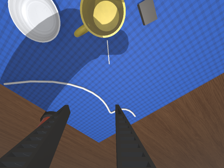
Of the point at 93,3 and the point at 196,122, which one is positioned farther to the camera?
the point at 196,122

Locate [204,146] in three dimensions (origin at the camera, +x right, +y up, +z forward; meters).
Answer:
(1.780, -1.208, 2.002)

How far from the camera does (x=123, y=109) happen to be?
394 mm

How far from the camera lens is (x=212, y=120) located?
163.5cm

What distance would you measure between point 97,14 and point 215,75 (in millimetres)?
398

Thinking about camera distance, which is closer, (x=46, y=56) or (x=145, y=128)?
(x=46, y=56)

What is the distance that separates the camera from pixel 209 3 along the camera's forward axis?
0.783ft

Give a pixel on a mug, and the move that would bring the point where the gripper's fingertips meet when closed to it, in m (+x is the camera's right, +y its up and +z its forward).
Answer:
(101,17), offset (-0.004, 0.184, 0.141)

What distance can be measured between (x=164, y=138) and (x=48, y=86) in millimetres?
2137

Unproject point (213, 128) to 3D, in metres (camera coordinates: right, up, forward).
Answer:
(1.679, -0.733, 1.725)

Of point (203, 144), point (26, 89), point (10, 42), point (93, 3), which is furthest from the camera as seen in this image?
point (203, 144)

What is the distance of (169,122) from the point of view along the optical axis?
1647 millimetres

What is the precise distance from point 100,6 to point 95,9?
0.51 inches

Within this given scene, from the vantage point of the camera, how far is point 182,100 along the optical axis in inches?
56.29

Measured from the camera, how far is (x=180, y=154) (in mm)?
2141

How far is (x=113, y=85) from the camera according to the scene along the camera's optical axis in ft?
1.144

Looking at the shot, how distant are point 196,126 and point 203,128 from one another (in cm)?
16.1

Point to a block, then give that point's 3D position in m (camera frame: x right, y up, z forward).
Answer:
(147, 11), at (0.079, 0.160, 0.232)

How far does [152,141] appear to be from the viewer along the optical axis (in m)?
1.907

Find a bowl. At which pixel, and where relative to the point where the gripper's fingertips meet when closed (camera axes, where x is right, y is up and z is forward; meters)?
[35, 18], offset (-0.162, 0.182, 0.141)
